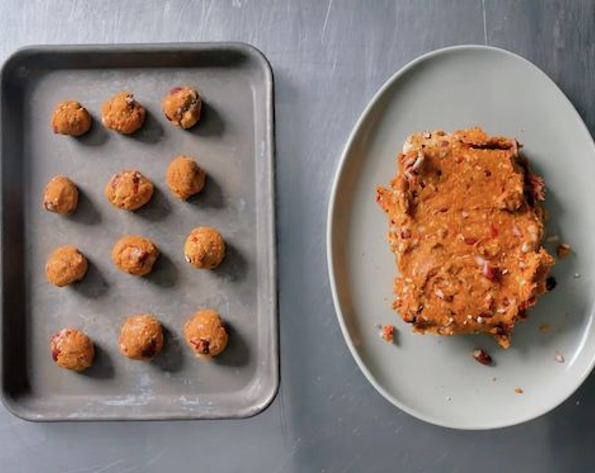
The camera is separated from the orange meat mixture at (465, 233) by 981 millimetres.
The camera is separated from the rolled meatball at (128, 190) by 1029 millimetres.
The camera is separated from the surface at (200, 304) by 1052 millimetres.
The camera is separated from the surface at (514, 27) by 1075 millimetres.
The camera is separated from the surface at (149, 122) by 1053 millimetres.
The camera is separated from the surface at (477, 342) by 1038 millimetres.
